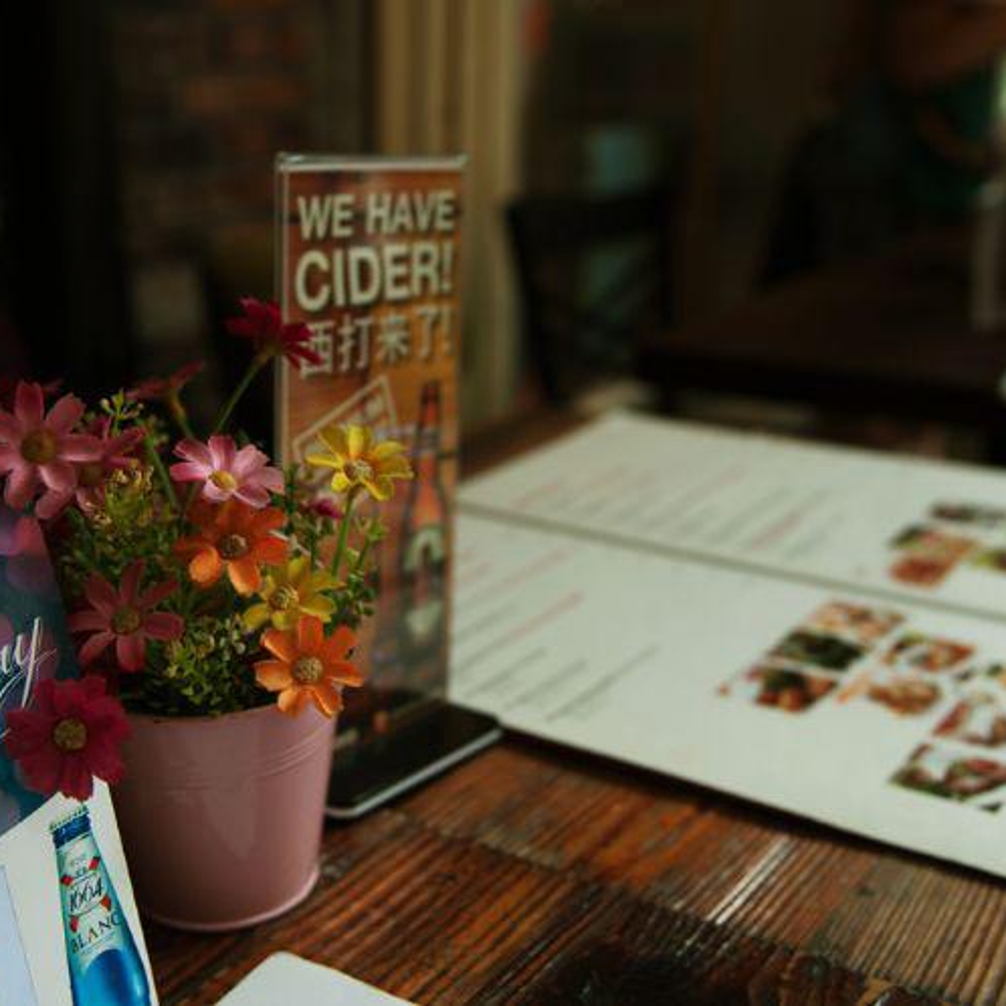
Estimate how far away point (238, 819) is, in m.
0.632
